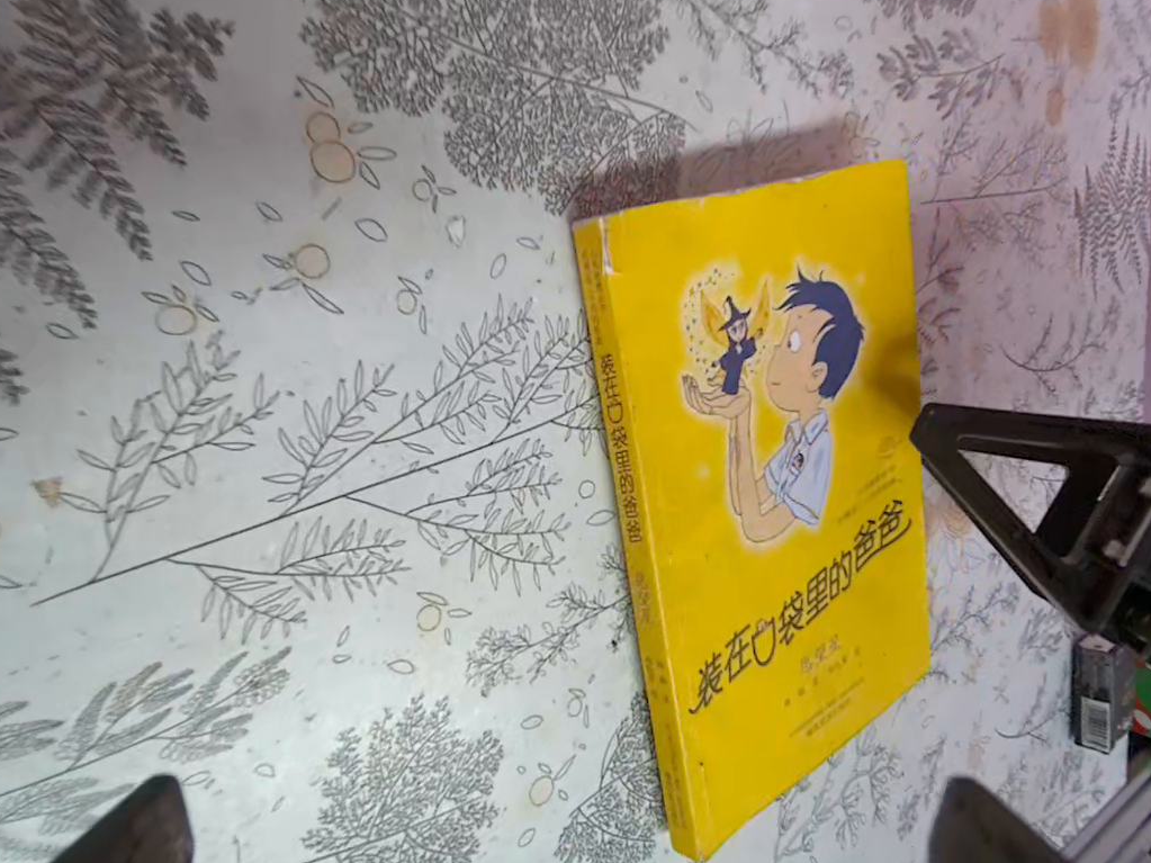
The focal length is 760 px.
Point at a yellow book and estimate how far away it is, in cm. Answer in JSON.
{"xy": [749, 293], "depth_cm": 25.6}
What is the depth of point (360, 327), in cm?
19.5
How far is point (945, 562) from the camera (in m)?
0.37
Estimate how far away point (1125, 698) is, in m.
0.47
